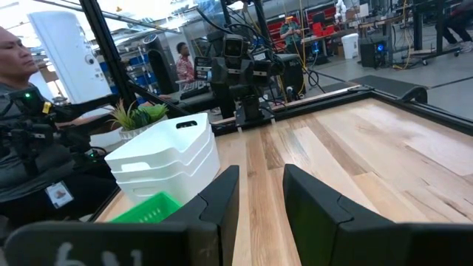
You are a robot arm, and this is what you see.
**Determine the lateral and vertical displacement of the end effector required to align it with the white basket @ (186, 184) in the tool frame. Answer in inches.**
Left: 4.2 inches, down: 7.4 inches.

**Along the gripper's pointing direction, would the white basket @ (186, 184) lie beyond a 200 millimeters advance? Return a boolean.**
True

